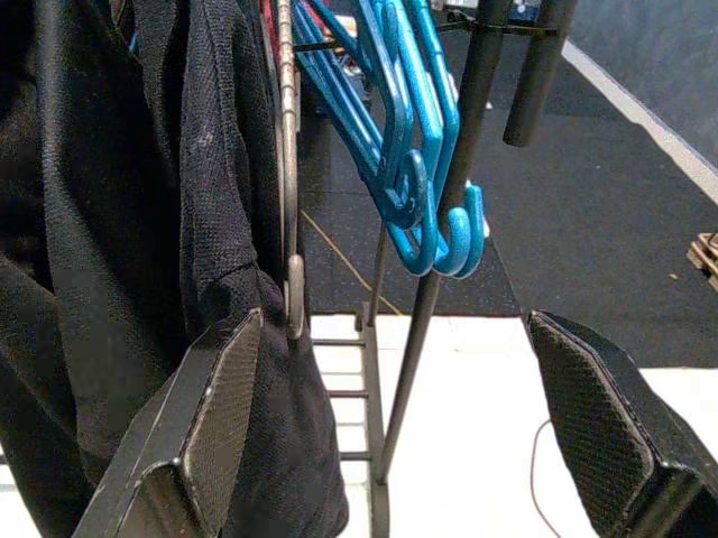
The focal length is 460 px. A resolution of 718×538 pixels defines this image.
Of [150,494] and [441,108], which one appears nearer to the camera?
[150,494]

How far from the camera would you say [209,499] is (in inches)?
2.91

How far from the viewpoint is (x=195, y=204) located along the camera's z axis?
0.126m

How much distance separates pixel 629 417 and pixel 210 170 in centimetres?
11.3

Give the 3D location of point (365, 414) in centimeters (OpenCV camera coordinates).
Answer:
(0.7, 29.5, 87.6)

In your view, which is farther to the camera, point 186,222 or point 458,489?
point 458,489

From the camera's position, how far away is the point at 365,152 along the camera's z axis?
280 millimetres

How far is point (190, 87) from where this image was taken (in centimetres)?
12.9

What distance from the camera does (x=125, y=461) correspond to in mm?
66

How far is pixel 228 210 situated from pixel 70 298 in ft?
0.194

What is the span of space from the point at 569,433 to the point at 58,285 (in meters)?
0.143

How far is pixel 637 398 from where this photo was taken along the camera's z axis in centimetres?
7.5

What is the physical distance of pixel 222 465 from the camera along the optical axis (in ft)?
0.262

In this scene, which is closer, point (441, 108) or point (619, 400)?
point (619, 400)

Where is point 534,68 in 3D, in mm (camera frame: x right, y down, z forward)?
(110, -121, 291)

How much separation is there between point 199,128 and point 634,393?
12.0cm

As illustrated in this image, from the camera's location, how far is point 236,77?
0.135 m

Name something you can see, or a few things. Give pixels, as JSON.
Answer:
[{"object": "black garment", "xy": [135, 223]}]
